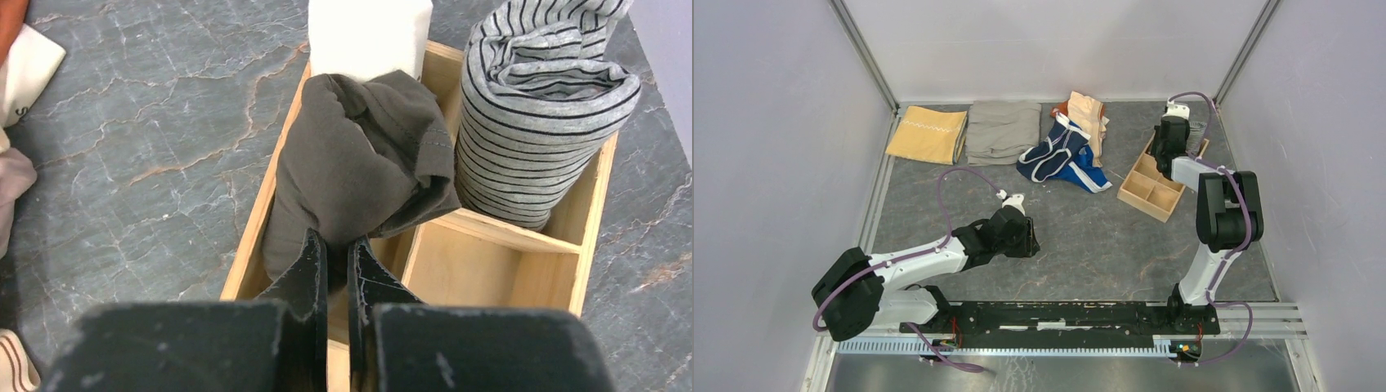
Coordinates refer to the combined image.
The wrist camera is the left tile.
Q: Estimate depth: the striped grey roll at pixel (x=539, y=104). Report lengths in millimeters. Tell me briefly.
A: Around 141 millimeters.
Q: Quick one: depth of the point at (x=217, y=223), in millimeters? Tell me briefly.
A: 212 millimeters or so.
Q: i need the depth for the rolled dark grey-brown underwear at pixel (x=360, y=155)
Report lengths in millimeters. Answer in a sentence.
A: It's 123 millimeters away.
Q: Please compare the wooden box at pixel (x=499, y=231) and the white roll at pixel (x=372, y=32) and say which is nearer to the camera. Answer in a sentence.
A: That would be the white roll.
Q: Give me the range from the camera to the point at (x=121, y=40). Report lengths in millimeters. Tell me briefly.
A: Maybe 227 millimeters.
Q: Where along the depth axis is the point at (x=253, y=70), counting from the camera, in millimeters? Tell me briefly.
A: Roughly 227 millimeters.
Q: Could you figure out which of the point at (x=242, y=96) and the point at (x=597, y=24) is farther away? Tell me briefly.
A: The point at (x=242, y=96), by depth.
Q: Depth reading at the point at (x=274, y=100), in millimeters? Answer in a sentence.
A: The depth is 225 millimeters.
